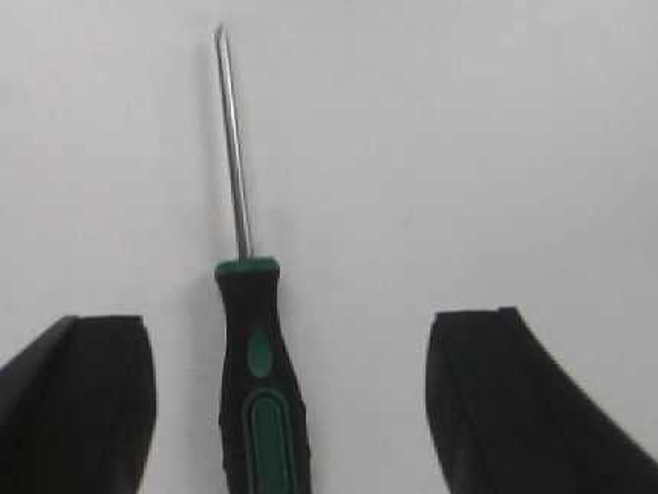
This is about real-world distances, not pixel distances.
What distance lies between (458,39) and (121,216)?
0.579ft

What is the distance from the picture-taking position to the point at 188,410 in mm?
308

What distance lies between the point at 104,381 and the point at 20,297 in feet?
0.742

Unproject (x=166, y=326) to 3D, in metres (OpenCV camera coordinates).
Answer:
(-0.066, 0.032, 0.310)

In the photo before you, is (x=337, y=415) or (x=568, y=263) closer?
(x=337, y=415)

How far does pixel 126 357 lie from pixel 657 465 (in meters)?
0.063

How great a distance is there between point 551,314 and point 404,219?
77mm

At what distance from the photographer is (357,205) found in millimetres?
334

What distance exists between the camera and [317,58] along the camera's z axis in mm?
339

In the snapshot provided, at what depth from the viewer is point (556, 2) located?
368mm

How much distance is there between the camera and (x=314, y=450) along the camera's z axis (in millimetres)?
318

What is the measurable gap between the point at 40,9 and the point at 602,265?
275 mm

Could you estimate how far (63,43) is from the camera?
0.315m

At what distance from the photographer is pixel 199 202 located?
0.319 metres

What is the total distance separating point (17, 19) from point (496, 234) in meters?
0.231

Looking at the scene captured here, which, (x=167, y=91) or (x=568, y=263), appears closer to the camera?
(x=167, y=91)

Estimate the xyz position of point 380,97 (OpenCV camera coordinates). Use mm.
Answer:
(24, -69, 343)

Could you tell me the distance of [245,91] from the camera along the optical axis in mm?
330

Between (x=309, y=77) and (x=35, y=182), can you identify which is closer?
(x=35, y=182)

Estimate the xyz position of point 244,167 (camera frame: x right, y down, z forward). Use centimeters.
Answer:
(-3.7, -3.5, 32.6)

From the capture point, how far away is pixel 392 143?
342 millimetres
